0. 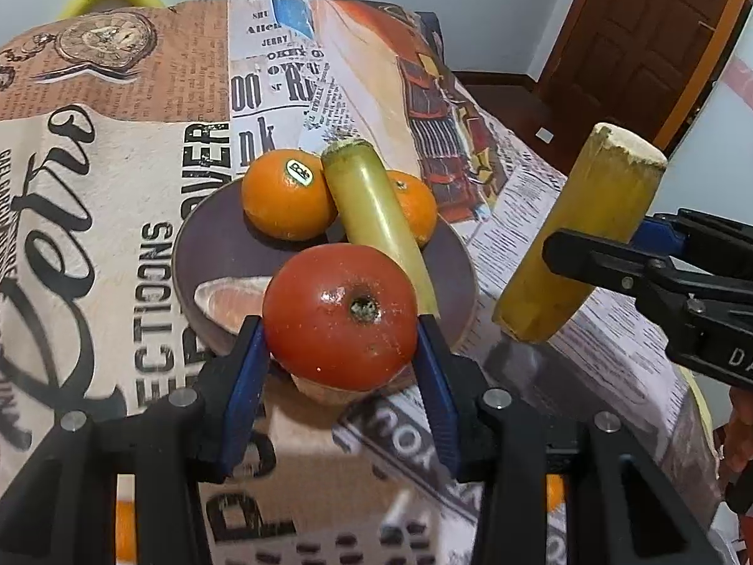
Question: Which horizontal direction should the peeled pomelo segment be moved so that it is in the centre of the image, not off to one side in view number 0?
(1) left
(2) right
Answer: 2

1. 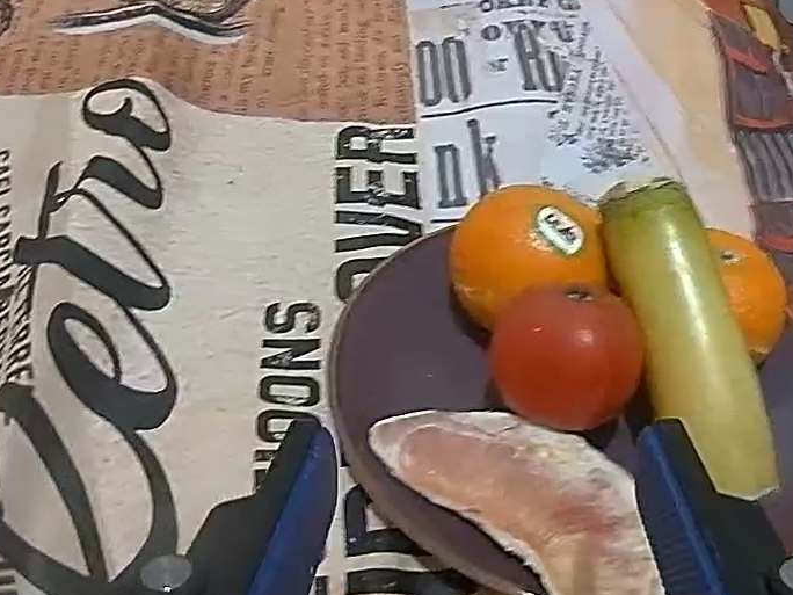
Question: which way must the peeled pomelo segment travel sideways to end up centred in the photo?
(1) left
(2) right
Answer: 1

